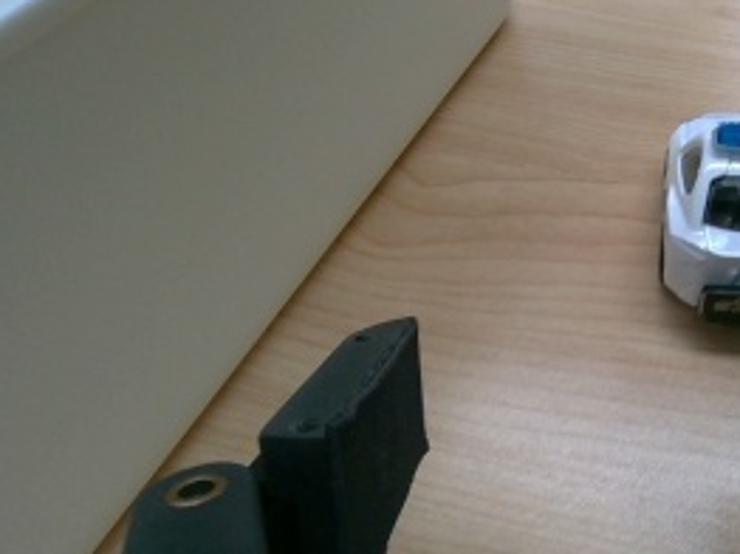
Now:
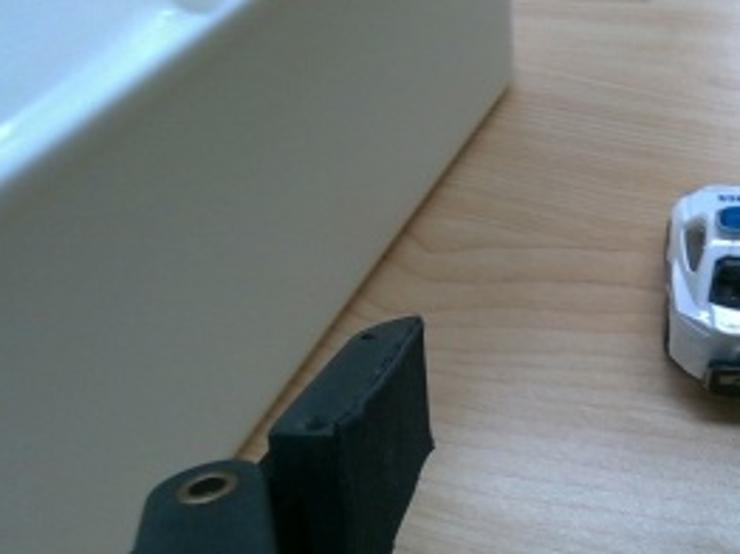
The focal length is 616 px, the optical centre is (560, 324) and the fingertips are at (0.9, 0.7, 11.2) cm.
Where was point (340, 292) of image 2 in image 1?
[328, 229]
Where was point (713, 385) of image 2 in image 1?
[707, 312]
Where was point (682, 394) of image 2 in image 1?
[677, 324]
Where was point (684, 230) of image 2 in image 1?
[681, 155]
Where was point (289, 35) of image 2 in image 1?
out of view
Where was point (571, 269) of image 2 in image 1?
[567, 202]
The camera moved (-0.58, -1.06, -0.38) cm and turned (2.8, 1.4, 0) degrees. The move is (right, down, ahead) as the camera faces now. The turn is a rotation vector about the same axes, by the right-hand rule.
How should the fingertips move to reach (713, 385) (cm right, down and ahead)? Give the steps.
In image 1: (707, 312)
Lens distortion: small
Corrected for the turn = (707, 312) rotated by (-2.8, -1.4, 0) degrees = (691, 342)
Parallax in y = 342 − 385 = -43 px
Pixels from centre = 342 − 324 = 18 px
Depth = (focal length × move down − pixels from centre × move ahead) / parallax = (616 × (-1.06) − 18 × (-0.38)) / (-43) = (-652.96 − (-6.84)) / (-43) = -646.12 / (-43) = 15.0 cm
Right of the camera = (x − centre x) × depth / focal length = (713 − 560) × 15.0 / 616 = 3.7 cm
Down from the camera = (y − centre y) × depth / focal length = (385 − 324) × 15.0 / 616 = 1.5 cm
From the fingertips = (right, down, depth) − fingertips = (3.7, 1.5, 15.0) − (0.9, 0.7, 11.2) = (2.8, 0.8, 3.8) cm
Between the fingers? no
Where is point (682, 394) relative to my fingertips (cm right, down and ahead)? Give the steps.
In image 1: (677, 324)
Lens distortion: small
Corrected for the turn = (677, 324) rotated by (-2.8, -1.4, 0) degrees = (662, 354)
Parallax in y = 354 − 394 = -40 px
Pixels from centre = 354 − 324 = 30 px
Depth = (focal length × move down − pixels from centre × move ahead) / parallax = (616 × (-1.06) − 30 × (-0.38)) / (-40) = (-652.96 − (-11.4)) / (-40) = -641.56 / (-40) = 16.0 cm
Right of the camera = (x − centre x) × depth / focal length = (682 − 560) × 16.0 / 616 = 3.2 cm
Down from the camera = (y − centre y) × depth / focal length = (394 − 324) × 16.0 / 616 = 1.8 cm
From the fingertips = (right, down, depth) − fingertips = (3.2, 1.8, 16.0) − (0.9, 0.7, 11.2) = (2.3, 1.1, 4.8) cm
Between the fingers? no
